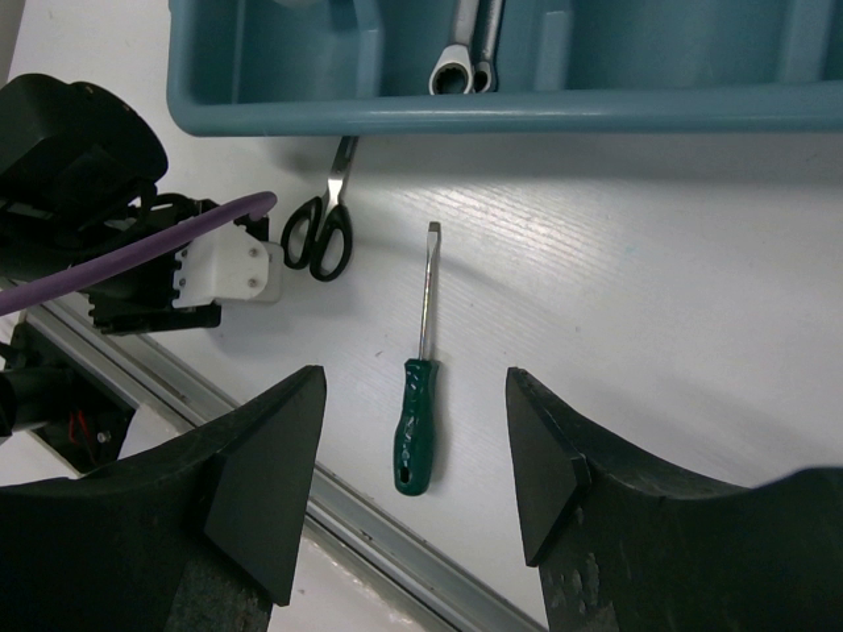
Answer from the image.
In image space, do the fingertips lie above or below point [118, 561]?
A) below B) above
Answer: B)
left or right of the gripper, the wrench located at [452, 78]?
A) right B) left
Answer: A)
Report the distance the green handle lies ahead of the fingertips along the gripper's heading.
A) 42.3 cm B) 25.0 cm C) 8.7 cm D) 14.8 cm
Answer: C)
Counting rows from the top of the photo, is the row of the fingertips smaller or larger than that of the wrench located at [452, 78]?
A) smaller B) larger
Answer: B)
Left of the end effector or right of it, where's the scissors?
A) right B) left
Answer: B)
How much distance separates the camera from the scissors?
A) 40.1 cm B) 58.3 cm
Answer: A)
